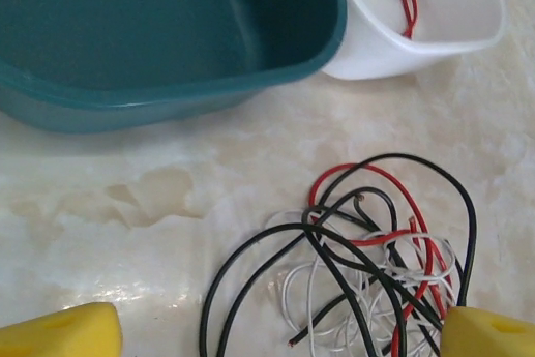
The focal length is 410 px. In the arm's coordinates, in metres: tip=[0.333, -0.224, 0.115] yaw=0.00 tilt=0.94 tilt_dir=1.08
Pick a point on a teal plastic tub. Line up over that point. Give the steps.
Teal plastic tub: pixel (92, 28)
Going straight down, the gripper lands at: (151, 321)
Offset right in the image ≈ -0.044 m
Offset up in the image ≈ 0.128 m
Image right, in the arm's axes = (cos(yaw), sin(yaw)) = (cos(0.00), sin(0.00)) = (1.000, 0.000)
Image up, in the arm's axes = (-sin(yaw), cos(yaw)) = (0.000, 1.000)
Move = offset right × image right + offset up × image up = -0.044 × (1.000, 0.000) + 0.128 × (0.000, 1.000) = (-0.044, 0.128) m
Goal = tip + move = (0.333, -0.224) + (-0.044, 0.128) = (0.289, -0.096) m
Length of the move = √((-0.044)² + 0.128²) = 0.135 m
Lined up before moving (within 0.02 m)? 0.135 ≥ 0.02, so no
